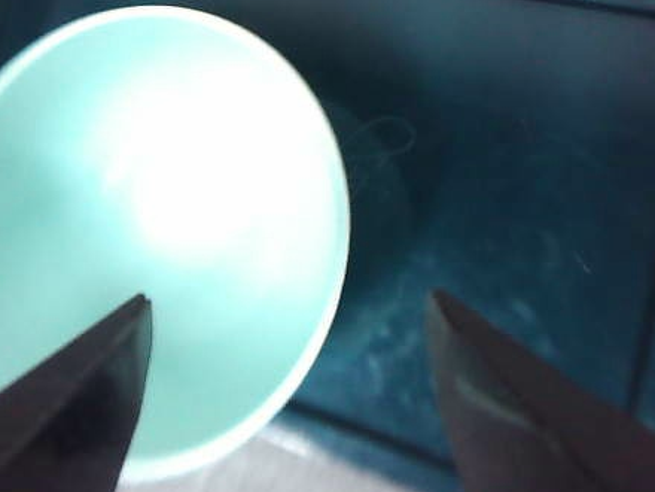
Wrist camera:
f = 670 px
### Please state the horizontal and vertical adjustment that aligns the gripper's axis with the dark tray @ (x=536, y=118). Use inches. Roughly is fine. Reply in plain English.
Needs 3 inches right and 0 inches up to point at the dark tray.

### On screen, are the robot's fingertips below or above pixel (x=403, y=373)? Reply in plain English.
The robot's fingertips appear above pixel (x=403, y=373) in the picture.

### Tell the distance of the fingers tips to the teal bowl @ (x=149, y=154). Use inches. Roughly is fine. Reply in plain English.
approx 5 inches

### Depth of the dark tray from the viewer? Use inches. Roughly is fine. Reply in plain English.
Around 8 inches.

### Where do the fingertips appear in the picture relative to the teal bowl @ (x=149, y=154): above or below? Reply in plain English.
In the picture, the fingertips are below the teal bowl @ (x=149, y=154).

